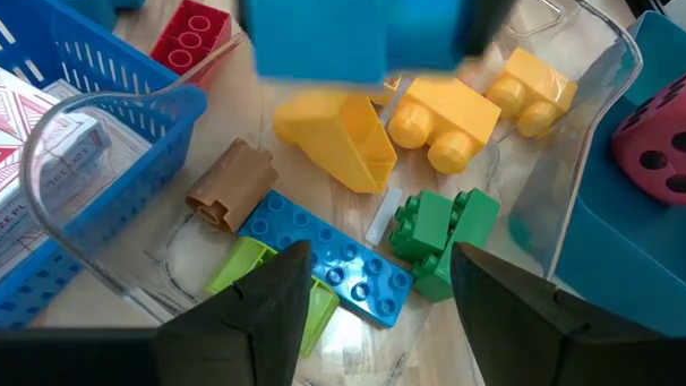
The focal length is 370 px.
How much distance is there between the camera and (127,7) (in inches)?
9.83

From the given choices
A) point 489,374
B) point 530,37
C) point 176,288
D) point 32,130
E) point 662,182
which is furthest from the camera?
point 530,37

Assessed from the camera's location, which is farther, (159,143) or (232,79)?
(232,79)

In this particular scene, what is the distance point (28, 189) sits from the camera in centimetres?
13.6

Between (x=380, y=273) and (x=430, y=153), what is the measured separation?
0.091 meters

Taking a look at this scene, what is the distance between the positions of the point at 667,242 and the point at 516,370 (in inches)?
12.73

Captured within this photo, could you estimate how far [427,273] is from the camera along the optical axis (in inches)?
7.87

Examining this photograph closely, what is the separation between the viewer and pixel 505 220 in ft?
0.859

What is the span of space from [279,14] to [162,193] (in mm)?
147

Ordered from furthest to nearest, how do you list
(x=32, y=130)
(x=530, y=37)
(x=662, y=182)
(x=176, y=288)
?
(x=530, y=37)
(x=662, y=182)
(x=176, y=288)
(x=32, y=130)

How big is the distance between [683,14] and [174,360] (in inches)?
28.15

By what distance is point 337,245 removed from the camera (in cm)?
20.5

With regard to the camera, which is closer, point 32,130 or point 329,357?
point 32,130

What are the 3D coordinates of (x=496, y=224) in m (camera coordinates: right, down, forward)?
(0.109, 0.023, 0.258)

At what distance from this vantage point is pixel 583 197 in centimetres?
29.2

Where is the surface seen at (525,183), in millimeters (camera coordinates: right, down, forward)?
(142, -7, 281)

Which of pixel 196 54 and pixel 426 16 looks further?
pixel 196 54

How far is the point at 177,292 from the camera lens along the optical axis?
7.35 inches

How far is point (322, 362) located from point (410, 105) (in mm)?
165

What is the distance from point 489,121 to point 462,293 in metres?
0.185

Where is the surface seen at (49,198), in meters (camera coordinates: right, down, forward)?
(-0.122, 0.002, 0.153)

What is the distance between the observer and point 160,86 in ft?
0.585

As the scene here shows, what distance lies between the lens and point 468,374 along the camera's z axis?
8.18 inches
